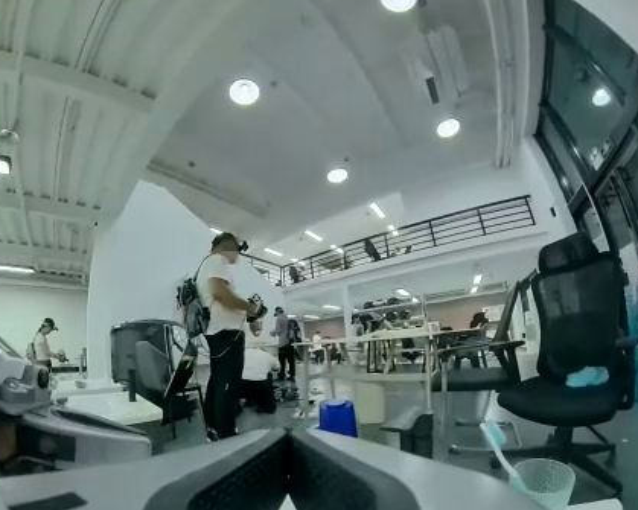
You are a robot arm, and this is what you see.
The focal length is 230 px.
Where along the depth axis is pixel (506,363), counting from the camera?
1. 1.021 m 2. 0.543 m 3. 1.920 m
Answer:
1. 1.021 m
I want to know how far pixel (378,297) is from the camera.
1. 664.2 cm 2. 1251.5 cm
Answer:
1. 664.2 cm
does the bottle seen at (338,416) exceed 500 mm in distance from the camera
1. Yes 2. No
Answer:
2. No
